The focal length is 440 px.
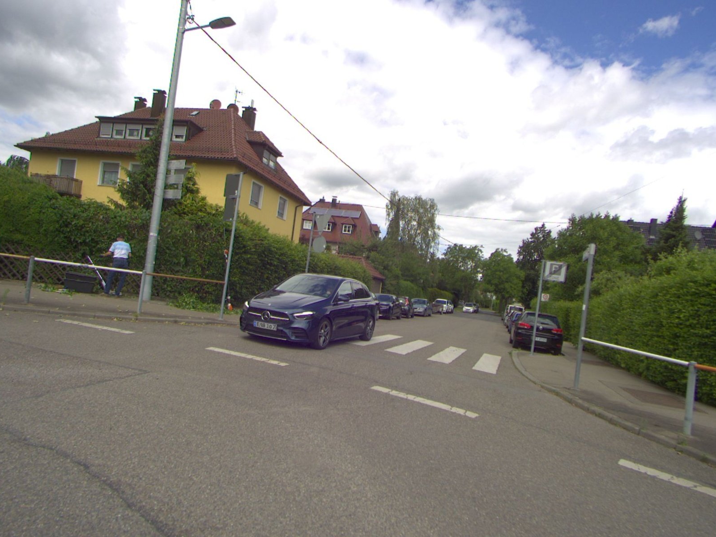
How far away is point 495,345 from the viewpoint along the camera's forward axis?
1701cm

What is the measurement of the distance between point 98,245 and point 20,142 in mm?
19926

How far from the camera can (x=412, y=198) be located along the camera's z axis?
62778 millimetres

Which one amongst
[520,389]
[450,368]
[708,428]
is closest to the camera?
[708,428]

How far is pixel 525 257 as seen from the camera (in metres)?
79.9

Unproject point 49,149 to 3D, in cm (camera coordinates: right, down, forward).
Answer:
(-1915, -709, 2690)

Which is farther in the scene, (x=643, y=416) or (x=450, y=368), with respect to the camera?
(x=450, y=368)

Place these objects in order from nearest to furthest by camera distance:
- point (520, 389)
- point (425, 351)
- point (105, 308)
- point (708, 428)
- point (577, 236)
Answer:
point (708, 428) < point (520, 389) < point (105, 308) < point (425, 351) < point (577, 236)

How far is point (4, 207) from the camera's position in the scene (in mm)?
11212

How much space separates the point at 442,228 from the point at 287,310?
52.7m

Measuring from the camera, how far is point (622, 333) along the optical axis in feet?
42.4

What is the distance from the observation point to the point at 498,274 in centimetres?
7448

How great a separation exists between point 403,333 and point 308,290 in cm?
597

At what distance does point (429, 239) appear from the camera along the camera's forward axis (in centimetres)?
6014

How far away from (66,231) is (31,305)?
4068 mm

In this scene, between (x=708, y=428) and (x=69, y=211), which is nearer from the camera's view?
(x=708, y=428)

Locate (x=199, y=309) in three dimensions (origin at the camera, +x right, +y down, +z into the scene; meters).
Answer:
(-4.58, 1.14, 12.61)

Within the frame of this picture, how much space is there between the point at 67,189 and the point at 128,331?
22914 mm

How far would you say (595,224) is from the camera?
38.7 meters

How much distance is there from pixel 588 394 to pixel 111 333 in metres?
8.50

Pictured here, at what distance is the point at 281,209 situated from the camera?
30.9 m

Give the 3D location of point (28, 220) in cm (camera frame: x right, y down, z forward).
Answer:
(-875, -123, 1145)

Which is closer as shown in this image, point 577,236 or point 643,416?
point 643,416
